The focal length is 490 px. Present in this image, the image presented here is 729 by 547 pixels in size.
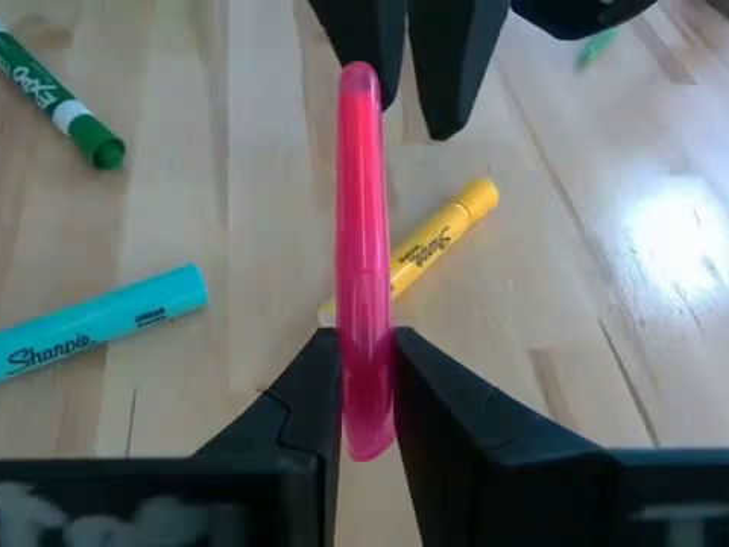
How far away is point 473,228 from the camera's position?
262 mm

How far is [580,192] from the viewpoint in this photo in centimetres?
29.6

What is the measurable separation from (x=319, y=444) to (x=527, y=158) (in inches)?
10.95

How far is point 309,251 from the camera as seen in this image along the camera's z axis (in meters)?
0.232

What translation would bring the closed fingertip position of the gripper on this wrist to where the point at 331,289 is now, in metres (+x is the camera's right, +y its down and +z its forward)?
(-0.017, -0.010, 0.114)

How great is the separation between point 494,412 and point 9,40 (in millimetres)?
299

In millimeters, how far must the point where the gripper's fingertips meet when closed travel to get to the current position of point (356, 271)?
19

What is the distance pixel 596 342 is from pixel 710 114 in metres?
0.243

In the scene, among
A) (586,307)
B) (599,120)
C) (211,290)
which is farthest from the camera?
(599,120)

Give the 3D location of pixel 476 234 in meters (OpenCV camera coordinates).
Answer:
(0.057, -0.020, 0.261)

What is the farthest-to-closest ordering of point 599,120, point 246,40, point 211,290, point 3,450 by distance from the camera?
point 599,120 → point 246,40 → point 211,290 → point 3,450

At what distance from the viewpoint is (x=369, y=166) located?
12.1 centimetres

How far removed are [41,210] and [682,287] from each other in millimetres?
321

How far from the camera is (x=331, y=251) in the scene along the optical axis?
0.769 feet

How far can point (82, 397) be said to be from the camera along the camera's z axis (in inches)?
6.88

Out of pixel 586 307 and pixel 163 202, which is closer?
pixel 163 202

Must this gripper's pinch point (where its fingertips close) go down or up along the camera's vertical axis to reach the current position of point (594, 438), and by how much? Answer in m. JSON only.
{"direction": "down", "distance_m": 0.051}

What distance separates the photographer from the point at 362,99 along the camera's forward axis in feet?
0.406

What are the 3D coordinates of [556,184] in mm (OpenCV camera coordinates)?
(111, -52, 296)

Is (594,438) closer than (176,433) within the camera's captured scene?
No

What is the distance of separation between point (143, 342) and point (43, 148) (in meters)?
0.120

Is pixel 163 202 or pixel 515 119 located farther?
pixel 515 119

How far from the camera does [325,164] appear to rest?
26.5 cm

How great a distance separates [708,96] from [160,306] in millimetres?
418

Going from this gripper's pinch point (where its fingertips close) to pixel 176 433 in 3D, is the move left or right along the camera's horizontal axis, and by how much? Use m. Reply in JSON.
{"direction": "left", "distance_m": 0.071}

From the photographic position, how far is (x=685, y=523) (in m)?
0.039

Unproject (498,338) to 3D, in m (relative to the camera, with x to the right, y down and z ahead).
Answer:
(0.060, 0.029, 0.230)
